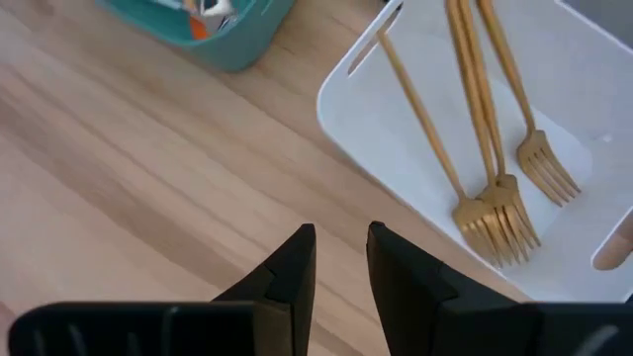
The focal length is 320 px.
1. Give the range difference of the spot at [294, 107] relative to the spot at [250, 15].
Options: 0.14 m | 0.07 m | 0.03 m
0.07 m
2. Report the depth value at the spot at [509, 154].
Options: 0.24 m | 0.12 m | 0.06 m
0.24 m
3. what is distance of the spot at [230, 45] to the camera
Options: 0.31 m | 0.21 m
0.21 m
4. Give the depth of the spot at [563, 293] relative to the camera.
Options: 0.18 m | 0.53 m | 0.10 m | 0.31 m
0.18 m
